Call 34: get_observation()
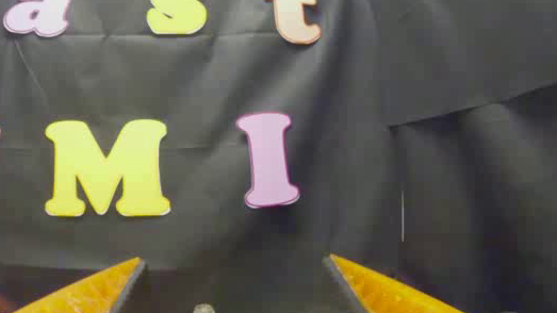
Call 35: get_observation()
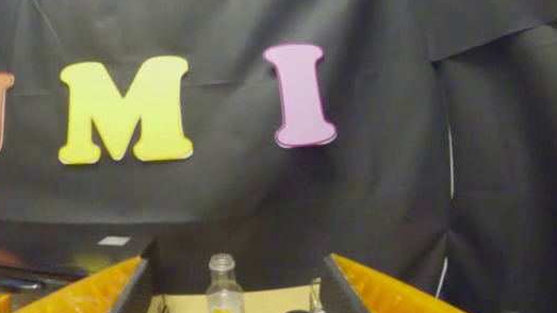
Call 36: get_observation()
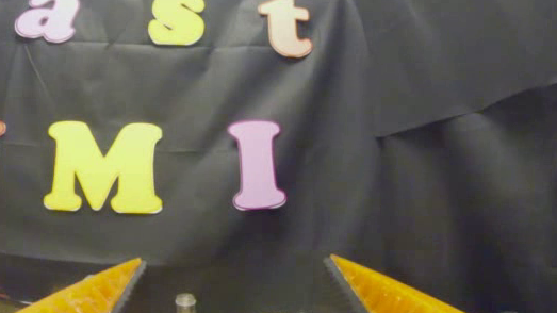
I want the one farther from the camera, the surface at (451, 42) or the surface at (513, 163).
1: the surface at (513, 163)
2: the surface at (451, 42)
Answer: 2
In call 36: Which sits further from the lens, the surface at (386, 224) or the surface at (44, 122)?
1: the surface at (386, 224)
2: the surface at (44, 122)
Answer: 1
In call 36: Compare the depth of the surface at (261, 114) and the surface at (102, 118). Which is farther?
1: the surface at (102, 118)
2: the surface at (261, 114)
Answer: 2
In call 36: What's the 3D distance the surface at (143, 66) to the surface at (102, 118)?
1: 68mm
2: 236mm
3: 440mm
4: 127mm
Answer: 2
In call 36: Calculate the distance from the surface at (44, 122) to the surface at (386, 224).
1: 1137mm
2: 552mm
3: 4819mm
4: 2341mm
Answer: 1
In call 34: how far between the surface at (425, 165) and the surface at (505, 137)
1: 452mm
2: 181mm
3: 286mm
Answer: 3
